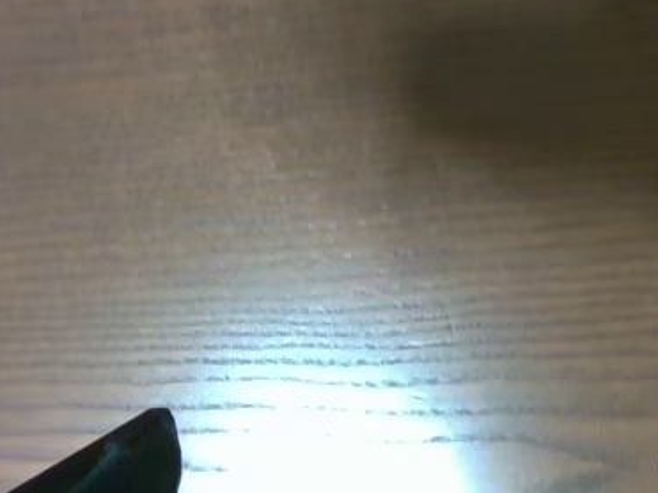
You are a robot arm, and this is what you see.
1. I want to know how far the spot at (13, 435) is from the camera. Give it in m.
0.213 meters
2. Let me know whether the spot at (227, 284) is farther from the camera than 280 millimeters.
no
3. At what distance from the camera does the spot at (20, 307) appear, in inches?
8.2 inches
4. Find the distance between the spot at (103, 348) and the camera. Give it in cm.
20.5 centimeters
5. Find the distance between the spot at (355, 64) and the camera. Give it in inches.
7.2 inches
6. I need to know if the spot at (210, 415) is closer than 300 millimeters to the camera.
yes
